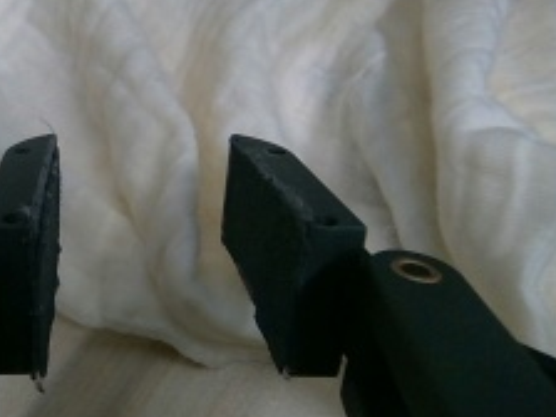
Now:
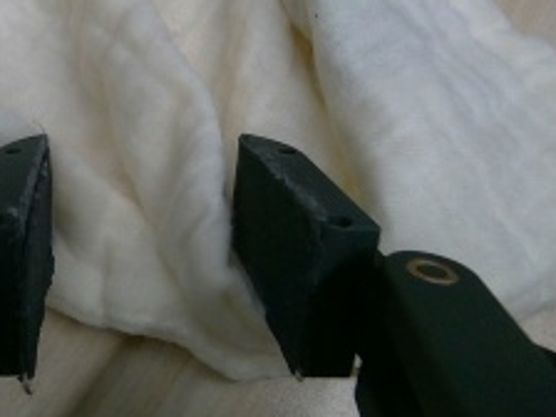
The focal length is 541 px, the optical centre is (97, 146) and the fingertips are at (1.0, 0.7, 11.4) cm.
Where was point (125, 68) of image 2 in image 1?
[123, 103]
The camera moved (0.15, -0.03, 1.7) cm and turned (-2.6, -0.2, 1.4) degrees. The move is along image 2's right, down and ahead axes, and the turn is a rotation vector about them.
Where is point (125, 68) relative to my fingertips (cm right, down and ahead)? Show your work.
In image 1: (123, 103)
Lens distortion: small
Without the rotation = (123, 103) rotated by (2.6, 0.2, -1.4) degrees = (124, 78)
Parallax in y = 78 − 68 = 10 px
Pixels from centre = 78 − 146 = -68 px
Depth = (focal length × move down − pixels from centre × move ahead) ÷ parallax = (541 × (-0.03) − (-68) × 1.7) ÷ 10 = (-16.23 − (-115.6)) ÷ 10 = 99.37 ÷ 10 = 9.9 cm
Right of the camera = (x − centre x) × depth ÷ focal length = (125 − 97) × 9.9 ÷ 541 = 0.5 cm
Down from the camera = (y − centre y) × depth ÷ focal length = (68 − 146) × 9.9 ÷ 541 = -1.4 cm
Offset = (right, down, depth) − fingertips = (0.5, -1.4, 9.9) − (1.0, 0.7, 11.4) = (-0.5, -2.1, -1.5) cm
If I closed now, would that point be between the fingertips? no
